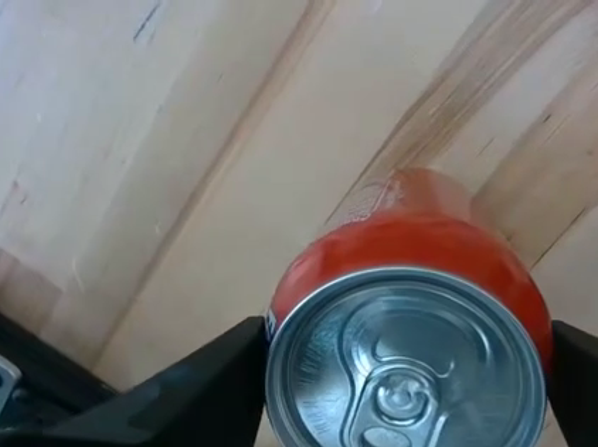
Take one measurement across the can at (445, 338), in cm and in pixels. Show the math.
Actual size: about 5.3 cm
Edge pixels: (269, 338), (550, 338)
Apparent size = 550 - 269 = 281 px
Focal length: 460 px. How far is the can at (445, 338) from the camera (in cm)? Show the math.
Depth = focal length * actual size / apparent size = 460 * 5.3 / 281 = 8.7 cm
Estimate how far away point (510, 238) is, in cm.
19.7
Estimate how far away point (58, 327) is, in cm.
23.4
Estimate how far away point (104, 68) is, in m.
0.19
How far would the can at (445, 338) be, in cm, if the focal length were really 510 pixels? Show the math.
Depth = focal length * actual size / apparent size = 510 * 5.3 / 281 = 9.6 cm
